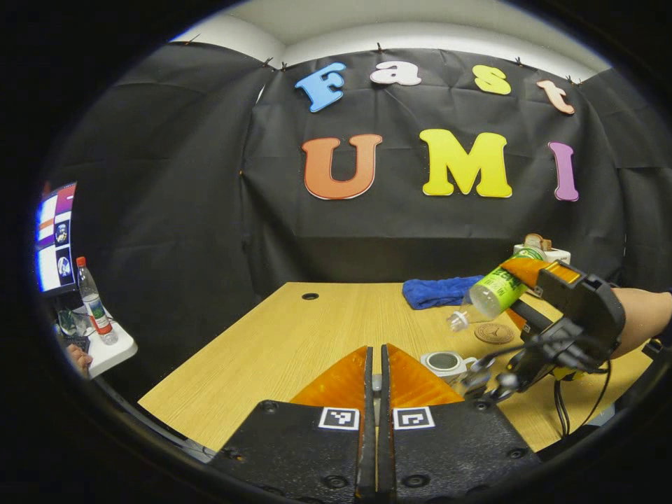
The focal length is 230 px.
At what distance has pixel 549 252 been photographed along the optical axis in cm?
42.2

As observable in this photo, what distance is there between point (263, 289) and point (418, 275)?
24.49 inches

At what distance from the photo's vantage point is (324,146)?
0.80 metres

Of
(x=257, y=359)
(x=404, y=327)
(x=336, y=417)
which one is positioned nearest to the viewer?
(x=336, y=417)

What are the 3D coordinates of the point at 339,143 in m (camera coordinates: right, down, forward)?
(-0.004, -0.481, 0.780)

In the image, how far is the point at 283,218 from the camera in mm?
836

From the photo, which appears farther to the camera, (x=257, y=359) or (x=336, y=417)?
(x=257, y=359)

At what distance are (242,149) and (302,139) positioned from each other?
0.877 ft

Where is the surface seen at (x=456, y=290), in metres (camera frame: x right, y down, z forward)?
(0.331, 0.121, 0.545)

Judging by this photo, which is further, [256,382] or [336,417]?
[256,382]

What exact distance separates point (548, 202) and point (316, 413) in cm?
96.8

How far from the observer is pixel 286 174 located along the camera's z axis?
2.699 feet

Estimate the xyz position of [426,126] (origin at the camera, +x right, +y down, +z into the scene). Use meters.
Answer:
(0.318, -0.549, 0.672)

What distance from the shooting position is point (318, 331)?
458 mm

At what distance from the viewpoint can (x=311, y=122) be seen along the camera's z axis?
81.0 cm

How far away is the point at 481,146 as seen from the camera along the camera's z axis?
2.002ft

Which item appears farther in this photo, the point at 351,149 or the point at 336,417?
the point at 351,149

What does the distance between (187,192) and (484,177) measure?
1036mm

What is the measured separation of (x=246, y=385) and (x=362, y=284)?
555mm

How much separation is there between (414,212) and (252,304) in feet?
2.46

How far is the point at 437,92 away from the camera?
0.64m

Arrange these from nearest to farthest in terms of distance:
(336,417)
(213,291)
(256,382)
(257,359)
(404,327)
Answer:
(336,417)
(256,382)
(257,359)
(404,327)
(213,291)

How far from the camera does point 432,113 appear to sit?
65.6cm
